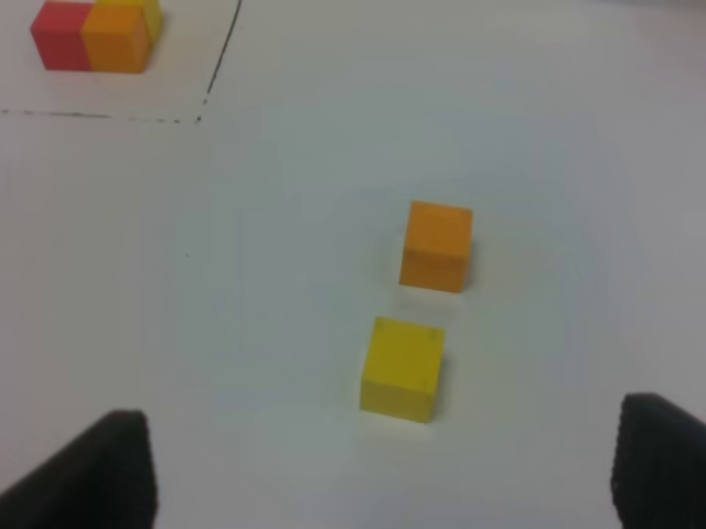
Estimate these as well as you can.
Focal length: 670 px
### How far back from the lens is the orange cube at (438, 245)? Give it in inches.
Depth: 16.4 in.

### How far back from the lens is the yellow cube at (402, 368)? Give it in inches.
Depth: 14.3 in.

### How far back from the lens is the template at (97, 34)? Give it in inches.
Depth: 22.2 in.

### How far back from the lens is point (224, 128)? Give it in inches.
Depth: 21.5 in.

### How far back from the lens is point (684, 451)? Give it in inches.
Depth: 3.8 in.

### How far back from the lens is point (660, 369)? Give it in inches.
Depth: 16.1 in.

